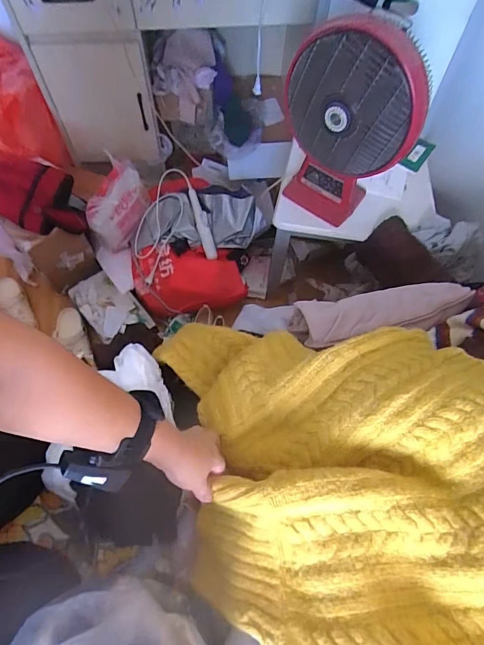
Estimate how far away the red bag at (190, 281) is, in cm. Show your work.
Opposite edges: (134, 286), (239, 270)
True size ≈ 34.6 cm
Size in the image = √((239 - 134)² + (286 - 270)²) = 106 px
Focal length ≈ 390 px
Distance from the camera = focal length · true size / size in the image = 390 · 34.6 / 106 = 127.3 cm
